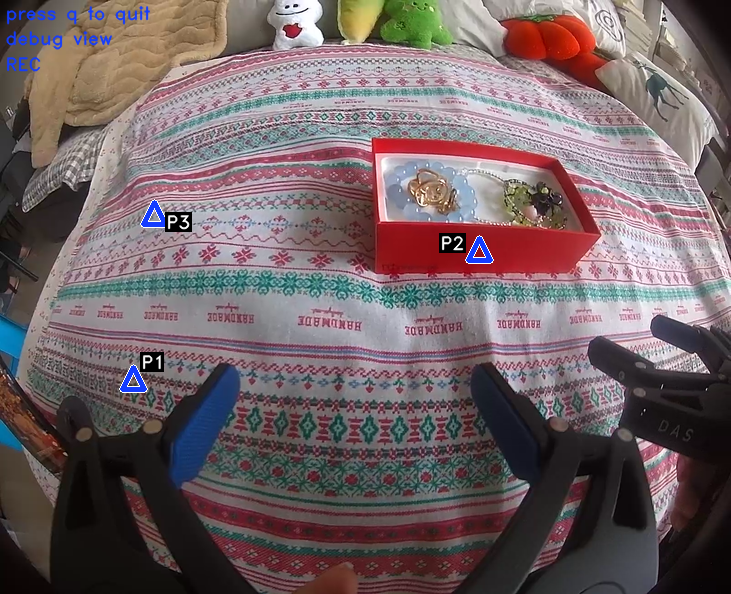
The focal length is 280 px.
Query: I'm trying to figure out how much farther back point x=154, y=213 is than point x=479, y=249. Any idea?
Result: 4.4 cm behind.
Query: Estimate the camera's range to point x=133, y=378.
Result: Point x=133, y=378 sits about 16.3 cm away.
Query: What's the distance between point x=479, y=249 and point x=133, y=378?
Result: It comes to 27.8 cm.
